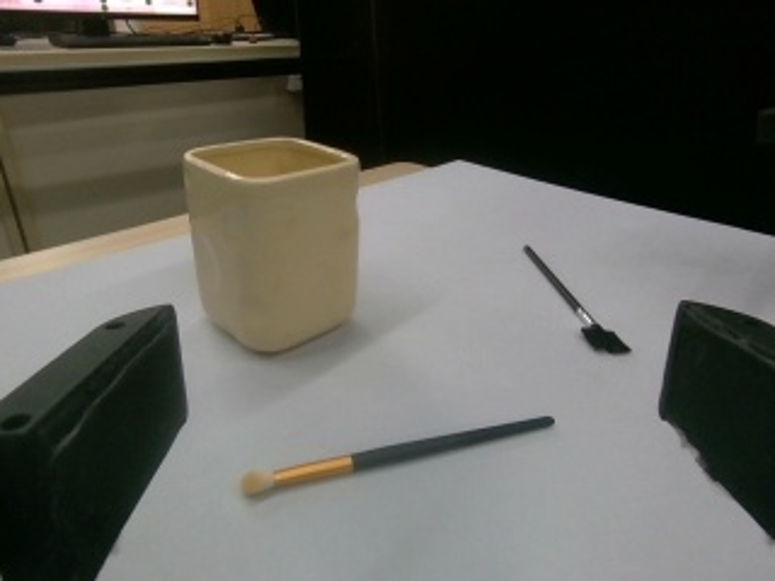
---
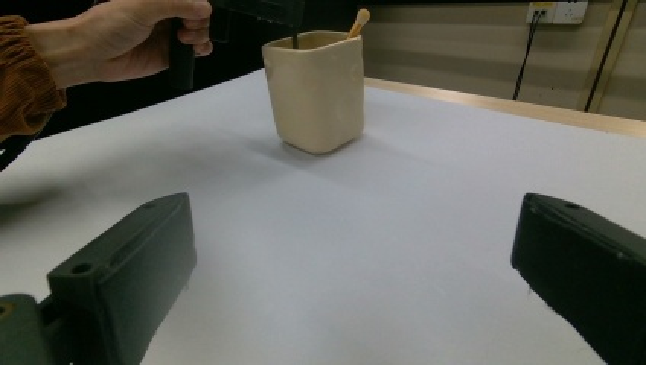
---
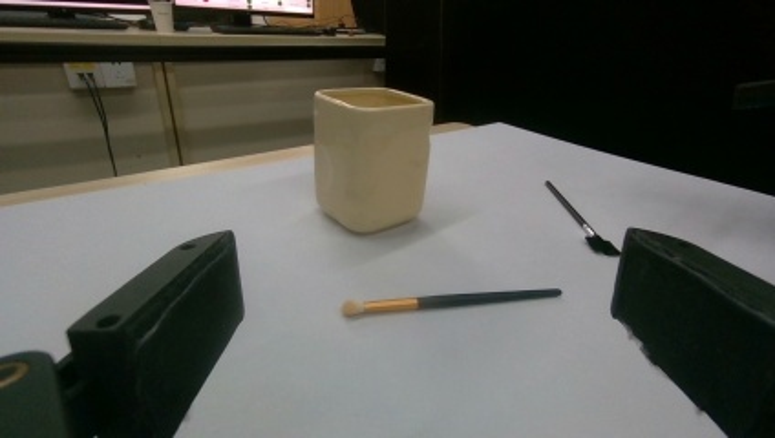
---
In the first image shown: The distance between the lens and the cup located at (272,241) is 27.4 centimeters.
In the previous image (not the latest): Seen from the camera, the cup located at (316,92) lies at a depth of 31.3 centimeters.
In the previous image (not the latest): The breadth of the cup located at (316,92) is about 9.7 centimeters.
